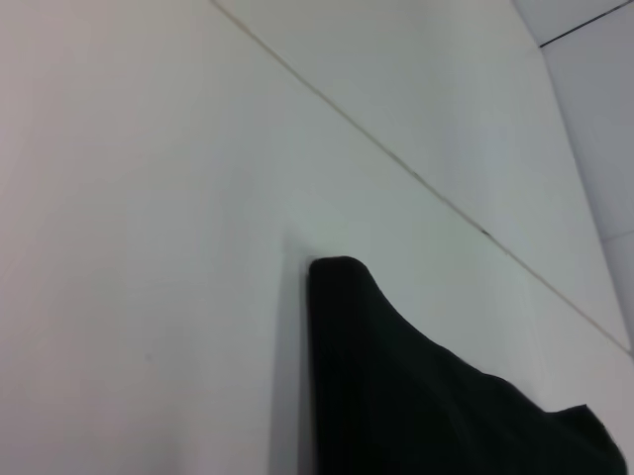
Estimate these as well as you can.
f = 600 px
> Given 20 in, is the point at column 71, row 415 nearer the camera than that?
yes
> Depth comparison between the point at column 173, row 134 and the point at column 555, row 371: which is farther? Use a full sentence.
Seen from the camera, of the point at column 173, row 134 and the point at column 555, row 371 the further one is the point at column 555, row 371.
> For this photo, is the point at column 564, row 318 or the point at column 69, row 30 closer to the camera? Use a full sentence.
Of the point at column 564, row 318 and the point at column 69, row 30, the camera is closer to the point at column 69, row 30.
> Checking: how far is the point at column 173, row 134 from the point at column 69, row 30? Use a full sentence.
Taking depth into account, the point at column 173, row 134 and the point at column 69, row 30 are 2.0 in apart.
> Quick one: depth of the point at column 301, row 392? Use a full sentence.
The camera is separated from the point at column 301, row 392 by 9.5 in.
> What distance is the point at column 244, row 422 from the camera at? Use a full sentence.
The point at column 244, row 422 appears at a camera distance of 8.3 in.
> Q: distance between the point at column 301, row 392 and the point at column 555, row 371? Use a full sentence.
The 3D distance between the point at column 301, row 392 and the point at column 555, row 371 comes to 13.1 in.
